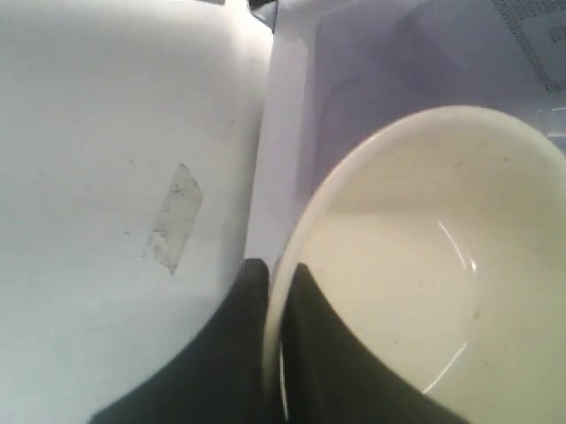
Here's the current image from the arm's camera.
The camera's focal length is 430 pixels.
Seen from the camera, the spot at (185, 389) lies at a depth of 66 millimeters.
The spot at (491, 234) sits 161 millimeters from the camera.
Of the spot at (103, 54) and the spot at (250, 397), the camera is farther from the spot at (103, 54).
